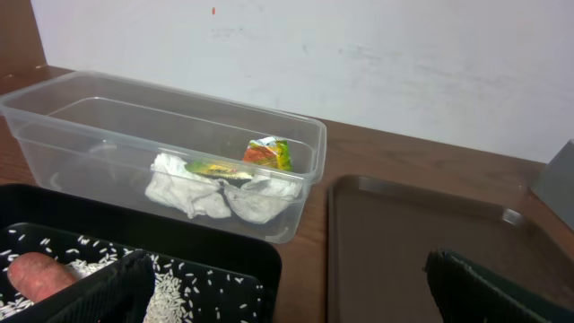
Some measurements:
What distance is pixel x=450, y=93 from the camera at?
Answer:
approximately 22.4 in
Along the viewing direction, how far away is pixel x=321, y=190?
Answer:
approximately 16.0 in
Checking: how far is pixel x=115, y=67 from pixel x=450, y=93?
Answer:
approximately 26.9 in
